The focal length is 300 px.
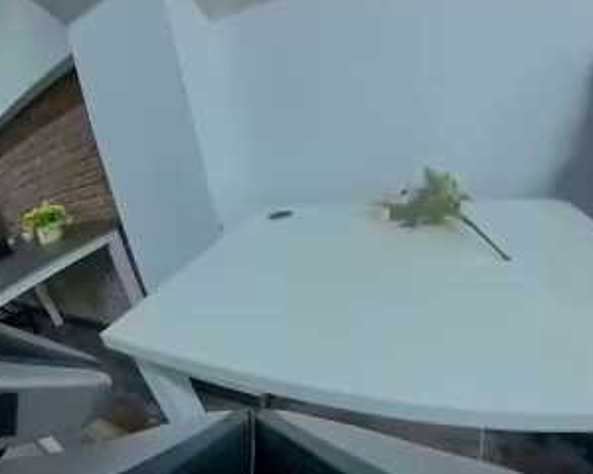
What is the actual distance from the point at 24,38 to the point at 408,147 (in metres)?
1.520

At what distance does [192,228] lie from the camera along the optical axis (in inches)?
33.60

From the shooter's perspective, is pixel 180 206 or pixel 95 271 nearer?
pixel 180 206

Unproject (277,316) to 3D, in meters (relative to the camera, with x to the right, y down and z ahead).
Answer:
(-0.023, 0.102, 0.371)

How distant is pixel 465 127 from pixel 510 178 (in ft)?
0.594

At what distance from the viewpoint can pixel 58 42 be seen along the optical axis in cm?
79.4

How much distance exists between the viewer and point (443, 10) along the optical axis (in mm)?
626

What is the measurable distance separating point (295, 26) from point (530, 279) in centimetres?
79.2

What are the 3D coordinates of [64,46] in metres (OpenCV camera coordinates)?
(-0.805, -0.719, 0.793)

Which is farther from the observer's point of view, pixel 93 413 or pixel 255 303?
pixel 255 303

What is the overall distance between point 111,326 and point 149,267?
660 millimetres

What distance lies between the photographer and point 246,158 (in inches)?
36.25

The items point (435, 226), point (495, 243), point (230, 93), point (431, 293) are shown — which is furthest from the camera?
point (230, 93)

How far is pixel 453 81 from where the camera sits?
684mm

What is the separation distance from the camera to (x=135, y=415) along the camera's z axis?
1.049 meters

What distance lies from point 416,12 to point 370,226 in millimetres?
557

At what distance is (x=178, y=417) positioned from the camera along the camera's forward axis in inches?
17.98

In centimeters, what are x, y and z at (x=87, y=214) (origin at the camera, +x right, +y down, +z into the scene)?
(-103.5, -13.2, 127.8)

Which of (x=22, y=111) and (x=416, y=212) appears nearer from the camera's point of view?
(x=416, y=212)

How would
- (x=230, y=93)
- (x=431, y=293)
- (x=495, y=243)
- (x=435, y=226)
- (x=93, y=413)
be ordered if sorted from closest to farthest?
(x=93, y=413) → (x=431, y=293) → (x=495, y=243) → (x=435, y=226) → (x=230, y=93)

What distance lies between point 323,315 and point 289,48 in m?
0.736

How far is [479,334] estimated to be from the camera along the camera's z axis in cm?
29.2

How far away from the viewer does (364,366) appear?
0.907 ft
